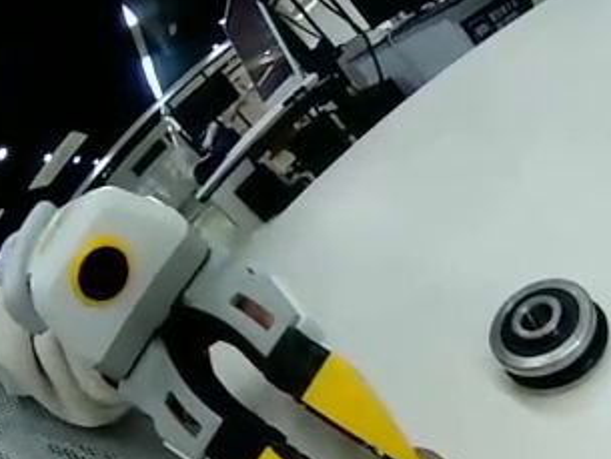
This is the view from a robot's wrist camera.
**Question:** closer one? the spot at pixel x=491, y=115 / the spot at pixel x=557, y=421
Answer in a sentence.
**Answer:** Between the spot at pixel x=557, y=421 and the spot at pixel x=491, y=115, the nearer to the camera turns out to be the spot at pixel x=557, y=421.

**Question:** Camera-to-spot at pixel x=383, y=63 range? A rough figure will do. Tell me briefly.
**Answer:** The depth of the spot at pixel x=383, y=63 is 237 centimeters.

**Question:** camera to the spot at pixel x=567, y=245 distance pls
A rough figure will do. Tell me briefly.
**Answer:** The depth of the spot at pixel x=567, y=245 is 17 centimeters.

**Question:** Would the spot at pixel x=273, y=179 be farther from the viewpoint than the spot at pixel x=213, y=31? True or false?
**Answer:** False

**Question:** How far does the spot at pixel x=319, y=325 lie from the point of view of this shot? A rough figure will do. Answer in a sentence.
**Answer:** The image puts the spot at pixel x=319, y=325 at a depth of 29 centimeters.

